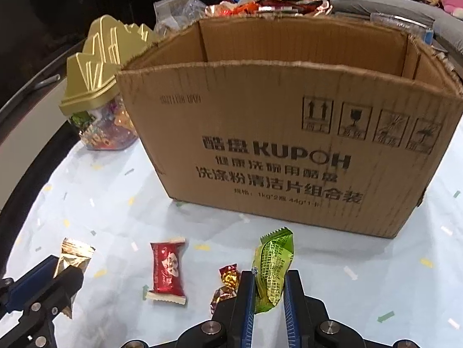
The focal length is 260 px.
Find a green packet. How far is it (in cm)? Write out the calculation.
Pixel: (273, 257)
Edges: (256, 312), (282, 228)
Size in pixels = √((282 − 256)² + (312 − 228)²) = 88 px
True size ≈ 4.3 cm
Distance = focal length × true size ÷ size in pixels = 260 × 4.3 ÷ 88 = 12.7 cm
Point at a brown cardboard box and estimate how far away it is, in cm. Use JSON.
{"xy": [328, 122], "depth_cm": 13.6}
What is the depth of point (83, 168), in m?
0.312
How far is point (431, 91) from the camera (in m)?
0.100
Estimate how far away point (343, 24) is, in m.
0.193
